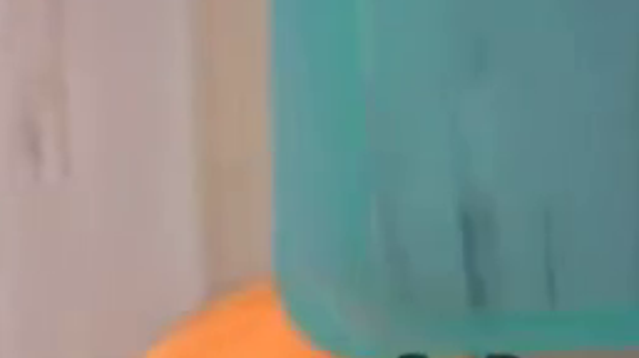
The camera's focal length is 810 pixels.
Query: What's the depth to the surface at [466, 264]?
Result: 0.220m.
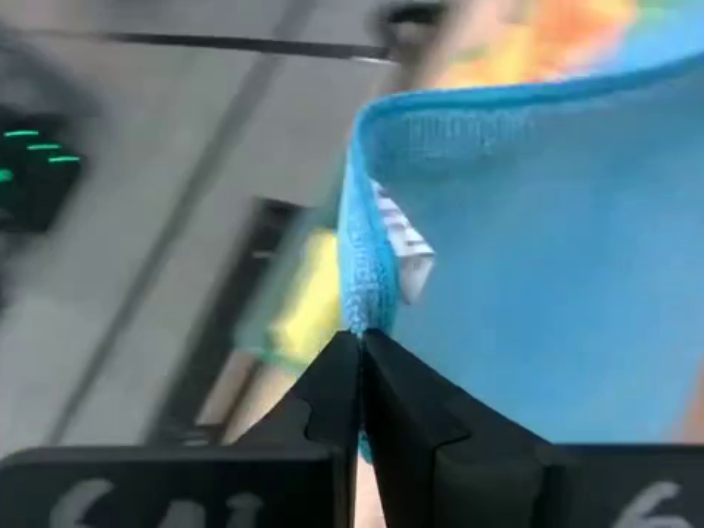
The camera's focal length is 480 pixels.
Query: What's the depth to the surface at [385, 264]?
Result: 0.113m.
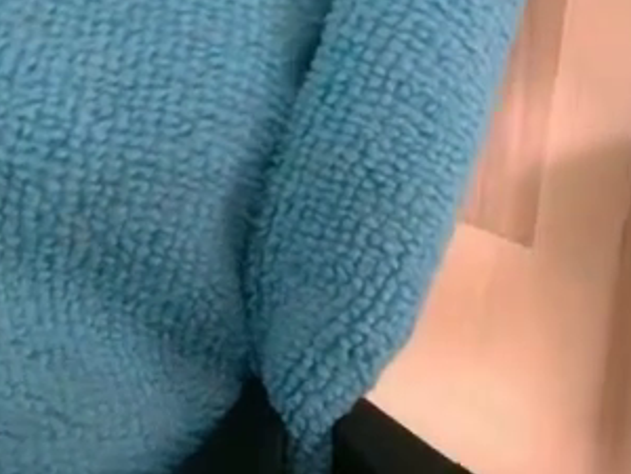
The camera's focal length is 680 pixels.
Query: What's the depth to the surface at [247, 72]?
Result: 0.098m.
